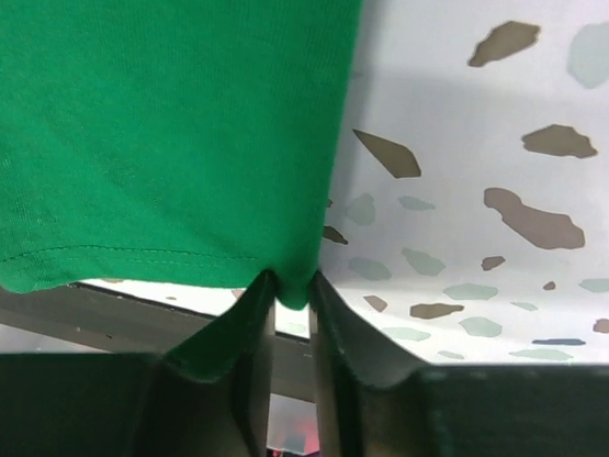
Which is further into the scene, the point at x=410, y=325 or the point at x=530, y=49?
Farther: the point at x=410, y=325

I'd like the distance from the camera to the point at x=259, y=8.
It's 7 centimetres away.

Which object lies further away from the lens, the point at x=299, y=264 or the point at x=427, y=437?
The farther one is the point at x=299, y=264.

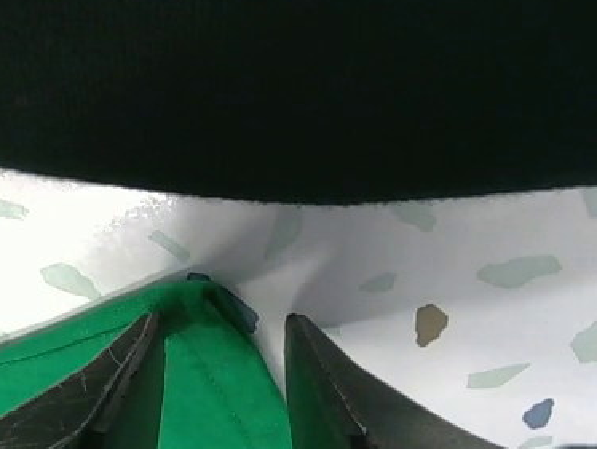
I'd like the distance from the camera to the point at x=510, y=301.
It's 14 centimetres away.

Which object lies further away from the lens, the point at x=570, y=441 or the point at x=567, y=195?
The farther one is the point at x=570, y=441.

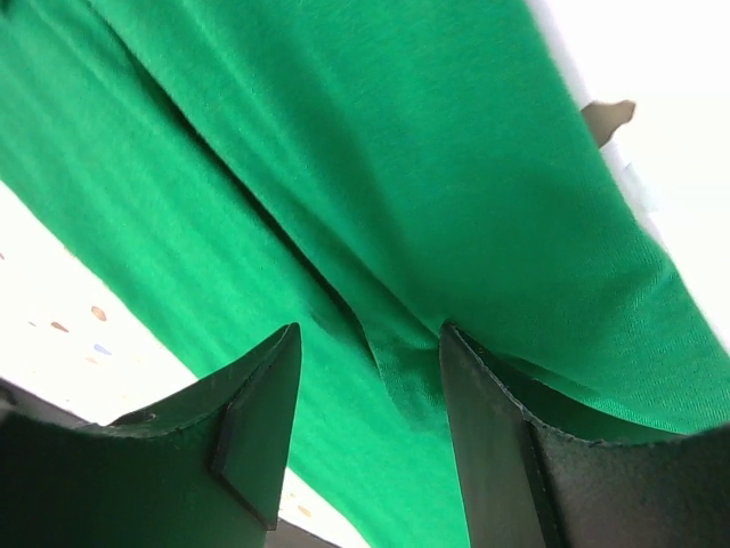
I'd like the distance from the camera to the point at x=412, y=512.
It's 24 centimetres away.

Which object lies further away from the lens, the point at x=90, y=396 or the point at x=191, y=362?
The farther one is the point at x=90, y=396.

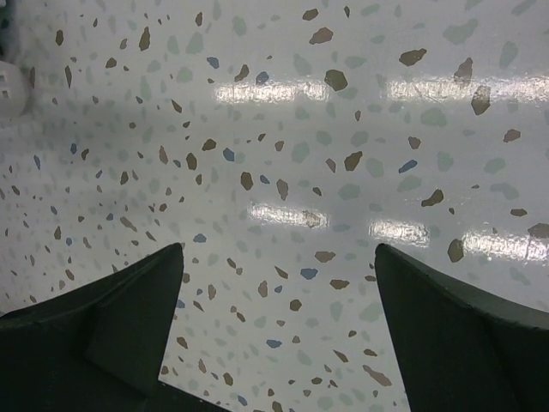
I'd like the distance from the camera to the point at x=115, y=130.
It's 41 centimetres away.

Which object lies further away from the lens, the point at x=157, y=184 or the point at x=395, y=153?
The farther one is the point at x=157, y=184.

